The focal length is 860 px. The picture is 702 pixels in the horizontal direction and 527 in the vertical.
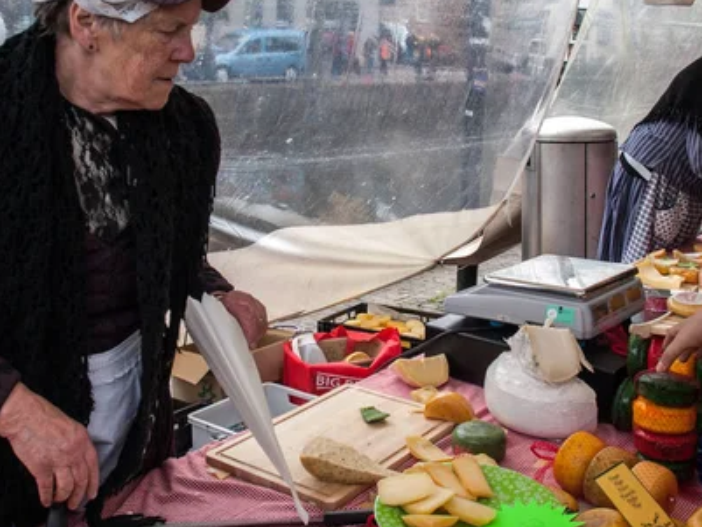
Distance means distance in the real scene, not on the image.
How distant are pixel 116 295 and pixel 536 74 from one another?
4.15 metres

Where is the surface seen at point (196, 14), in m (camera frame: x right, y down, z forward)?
(-0.28, -0.45, 1.54)

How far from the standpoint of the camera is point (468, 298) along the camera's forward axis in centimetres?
228

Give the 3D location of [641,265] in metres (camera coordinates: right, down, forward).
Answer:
(1.16, 0.01, 3.40)

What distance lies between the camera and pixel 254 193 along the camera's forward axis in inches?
147

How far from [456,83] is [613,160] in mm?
2211

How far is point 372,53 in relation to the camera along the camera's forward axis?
3.96m

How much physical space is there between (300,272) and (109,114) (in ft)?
8.14

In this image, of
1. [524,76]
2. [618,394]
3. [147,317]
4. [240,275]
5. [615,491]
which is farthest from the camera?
[524,76]

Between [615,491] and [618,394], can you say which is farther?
[618,394]

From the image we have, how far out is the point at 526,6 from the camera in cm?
494

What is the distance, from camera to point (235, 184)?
11.9 ft

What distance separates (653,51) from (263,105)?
4848 mm

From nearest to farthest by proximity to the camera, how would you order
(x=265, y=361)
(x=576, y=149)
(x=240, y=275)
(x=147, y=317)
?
1. (x=147, y=317)
2. (x=265, y=361)
3. (x=240, y=275)
4. (x=576, y=149)

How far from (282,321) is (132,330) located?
7.93 ft

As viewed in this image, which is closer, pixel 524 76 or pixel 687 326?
pixel 687 326

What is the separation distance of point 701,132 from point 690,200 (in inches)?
15.7

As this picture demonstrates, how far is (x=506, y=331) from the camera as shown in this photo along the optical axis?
2.28 meters

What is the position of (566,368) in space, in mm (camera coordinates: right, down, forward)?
(459, 223, 1831)

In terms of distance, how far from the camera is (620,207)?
440 centimetres

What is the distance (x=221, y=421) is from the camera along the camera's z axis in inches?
94.3

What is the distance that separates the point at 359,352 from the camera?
9.94 feet

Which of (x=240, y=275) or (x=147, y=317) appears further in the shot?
(x=240, y=275)
